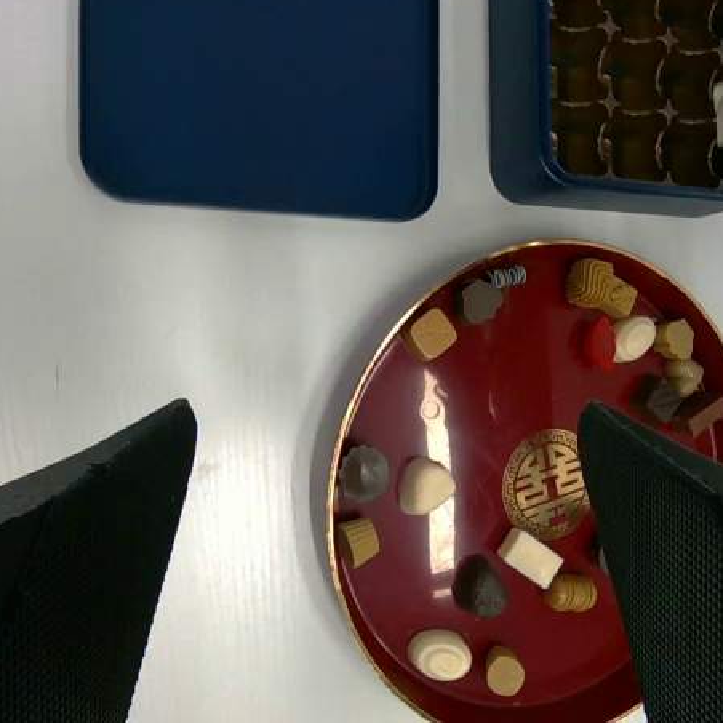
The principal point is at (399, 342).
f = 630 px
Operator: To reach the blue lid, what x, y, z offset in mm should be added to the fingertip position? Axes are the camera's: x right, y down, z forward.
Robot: (-76, -157, 184)
